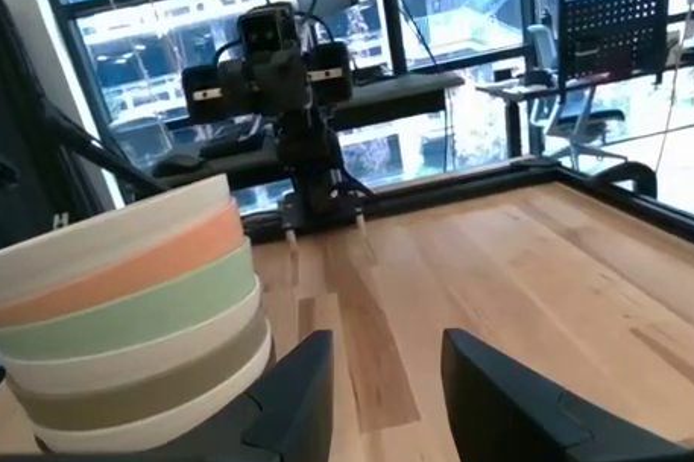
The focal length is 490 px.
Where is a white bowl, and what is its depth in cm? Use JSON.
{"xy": [5, 277], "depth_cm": 22.0}
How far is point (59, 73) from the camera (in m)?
3.143
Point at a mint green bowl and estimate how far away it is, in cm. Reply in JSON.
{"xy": [179, 303], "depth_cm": 24.4}
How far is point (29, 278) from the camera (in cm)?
21.9
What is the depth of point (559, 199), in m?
0.691
